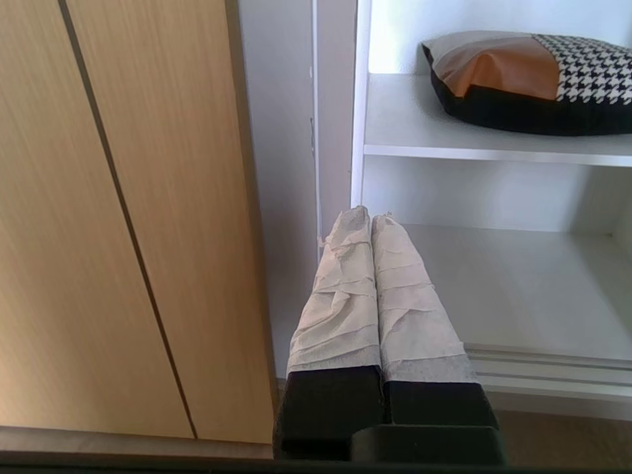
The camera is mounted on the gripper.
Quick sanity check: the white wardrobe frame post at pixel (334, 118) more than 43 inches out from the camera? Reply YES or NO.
NO.
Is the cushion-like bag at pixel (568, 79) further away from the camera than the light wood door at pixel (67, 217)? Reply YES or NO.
YES.
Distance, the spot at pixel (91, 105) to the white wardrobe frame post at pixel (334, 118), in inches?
10.9 inches.
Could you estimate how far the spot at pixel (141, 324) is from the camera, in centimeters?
56.8 centimeters.
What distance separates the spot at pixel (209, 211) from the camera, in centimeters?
48.2 centimeters.
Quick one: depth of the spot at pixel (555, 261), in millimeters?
1124 millimeters.
